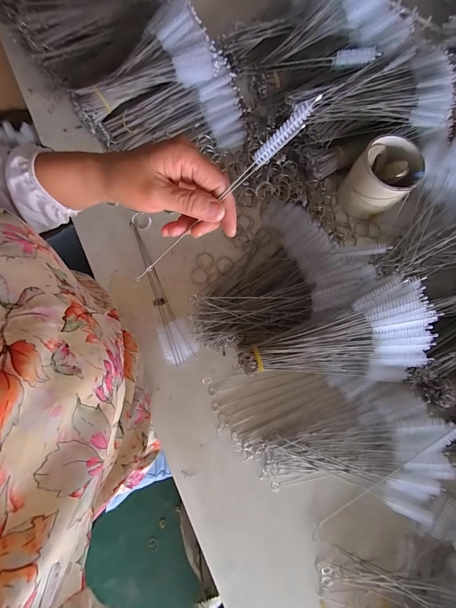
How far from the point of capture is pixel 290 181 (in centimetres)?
43.6

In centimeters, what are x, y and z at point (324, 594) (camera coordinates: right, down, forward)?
(11.1, 33.4, 33.6)

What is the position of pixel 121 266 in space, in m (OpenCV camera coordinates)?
(-0.146, -0.051, 0.400)

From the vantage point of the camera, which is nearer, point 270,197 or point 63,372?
point 63,372

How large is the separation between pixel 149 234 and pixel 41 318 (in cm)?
22.6

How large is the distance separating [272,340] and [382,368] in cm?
14.1

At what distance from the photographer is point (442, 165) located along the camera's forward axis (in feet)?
1.272

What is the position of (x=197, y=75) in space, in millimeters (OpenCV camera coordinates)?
(-43, -322, 411)

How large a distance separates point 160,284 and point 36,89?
13.73 inches

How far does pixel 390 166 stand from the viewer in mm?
398

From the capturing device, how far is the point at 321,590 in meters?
0.337

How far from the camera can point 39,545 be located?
0.148 meters

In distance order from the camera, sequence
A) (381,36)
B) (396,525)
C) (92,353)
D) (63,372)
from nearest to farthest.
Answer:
1. (63,372)
2. (92,353)
3. (396,525)
4. (381,36)

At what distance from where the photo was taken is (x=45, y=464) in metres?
0.176

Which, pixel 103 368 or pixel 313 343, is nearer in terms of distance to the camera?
pixel 103 368

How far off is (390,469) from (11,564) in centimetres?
36.0

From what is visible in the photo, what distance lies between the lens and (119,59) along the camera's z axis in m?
0.436

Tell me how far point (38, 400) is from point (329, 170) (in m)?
0.441

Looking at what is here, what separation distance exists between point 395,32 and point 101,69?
0.413 meters

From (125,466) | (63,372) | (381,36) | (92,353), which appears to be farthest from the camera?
(381,36)

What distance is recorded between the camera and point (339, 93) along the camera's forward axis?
1.334 feet

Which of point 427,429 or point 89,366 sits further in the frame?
point 427,429

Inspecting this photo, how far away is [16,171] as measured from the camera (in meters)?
0.267
